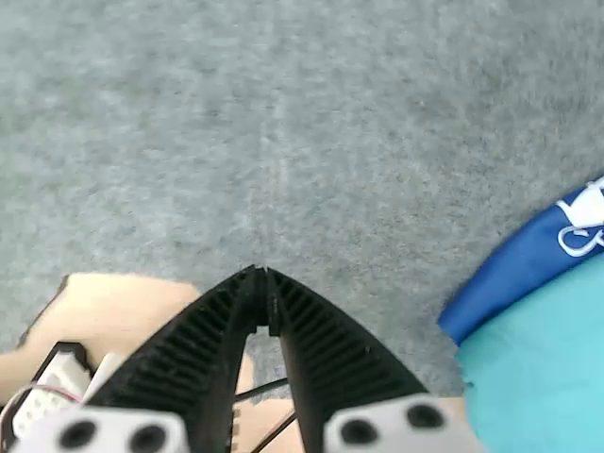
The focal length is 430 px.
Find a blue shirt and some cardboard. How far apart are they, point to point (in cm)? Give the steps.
Blue shirt: at (528, 274), depth: about 25.6 cm
Cardboard: at (124, 302), depth: about 25.8 cm
Difference across the image: about 24.2 cm
Depth difference = 25.8 - 25.6 = 0.2 cm
Distance = sqrt(difference across the image^2 + depth difference^2) = sqrt(24.2^2 + 0.2^2) = 24.2 cm
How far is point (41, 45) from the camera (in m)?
0.210
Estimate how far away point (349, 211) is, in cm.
25.0
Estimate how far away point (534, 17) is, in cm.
22.0
